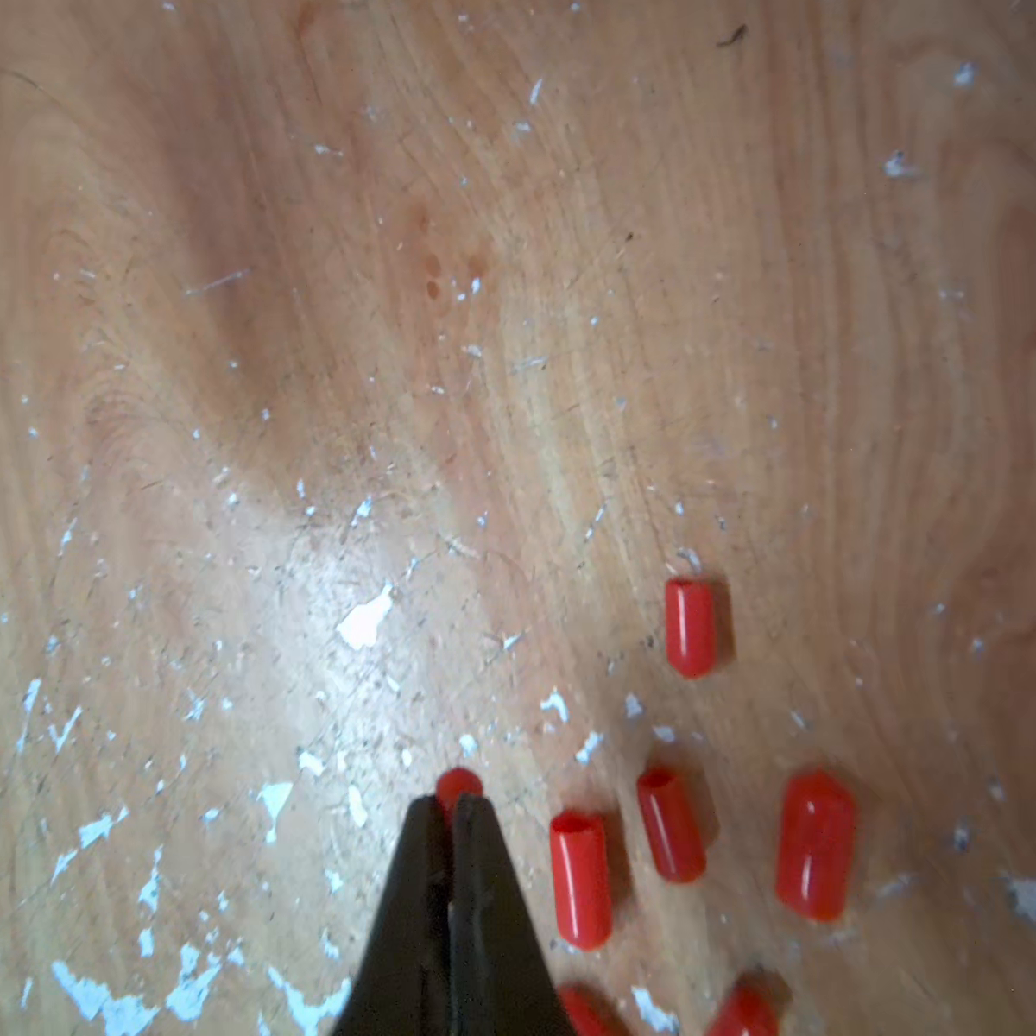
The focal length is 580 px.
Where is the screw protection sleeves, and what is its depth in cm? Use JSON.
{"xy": [688, 628], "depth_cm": 11.8}
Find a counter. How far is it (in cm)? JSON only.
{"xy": [282, 359], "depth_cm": 15.4}
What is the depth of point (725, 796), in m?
0.123
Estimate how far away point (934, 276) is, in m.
0.112
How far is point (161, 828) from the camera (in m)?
0.165
